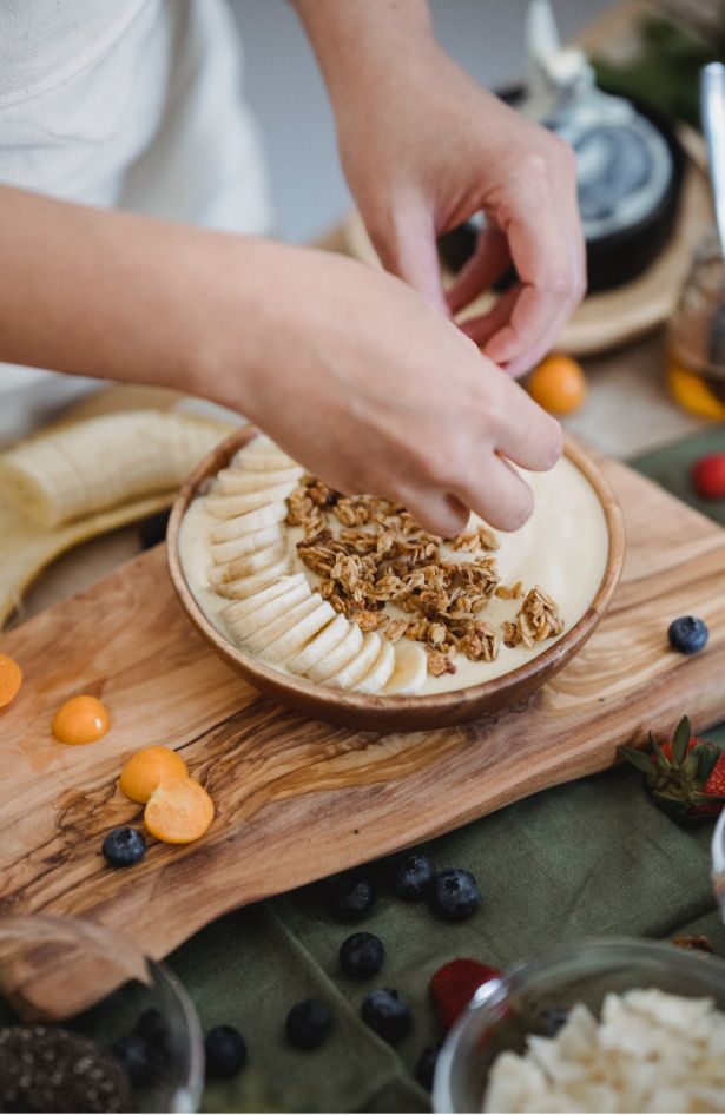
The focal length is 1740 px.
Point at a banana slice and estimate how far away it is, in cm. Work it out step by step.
Location: (246, 501)
Edge pixels: (208, 510), (296, 486)
Size in the image = sqrt((296 - 208)**2 + (510 - 486)**2) = 91 px
True size ~ 3.3 cm
Distance from the camera = focal length * true size / size in the image = 1740 * 3.3 / 91 = 63.1 cm
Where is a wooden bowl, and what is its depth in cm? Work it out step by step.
Location: (396, 706)
Edge pixels: (191, 621), (584, 642)
Size in the image = sqrt((584 - 191)**2 + (642 - 621)**2) = 394 px
True size ~ 12.8 cm
Distance from the camera = focal length * true size / size in the image = 1740 * 12.8 / 394 = 56.5 cm
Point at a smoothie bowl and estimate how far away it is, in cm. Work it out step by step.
Location: (387, 591)
Edge pixels: (171, 569), (606, 605)
Size in the image = sqrt((606 - 171)**2 + (605 - 569)**2) = 436 px
True size ~ 15.0 cm
Distance from the camera = focal length * true size / size in the image = 1740 * 15.0 / 436 = 59.9 cm
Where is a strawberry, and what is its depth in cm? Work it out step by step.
Location: (457, 987)
Edge pixels: (436, 1013), (480, 963)
Size in the image = sqrt((480 - 436)**2 + (1013 - 963)**2) = 67 px
True size ~ 2.0 cm
Distance from the camera = focal length * true size / size in the image = 1740 * 2.0 / 67 = 51.9 cm
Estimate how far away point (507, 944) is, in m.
0.558
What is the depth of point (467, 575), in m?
0.603
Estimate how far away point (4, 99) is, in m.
0.622
